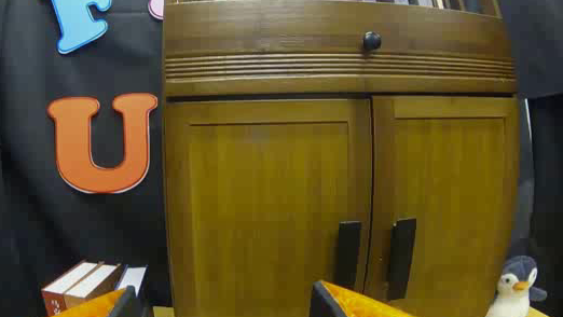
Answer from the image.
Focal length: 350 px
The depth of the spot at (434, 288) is 47.4 cm.
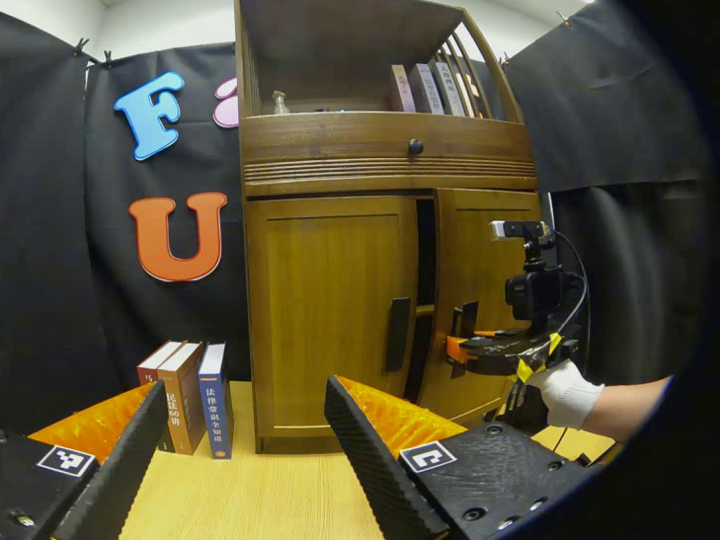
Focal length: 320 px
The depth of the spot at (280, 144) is 43.0 cm.
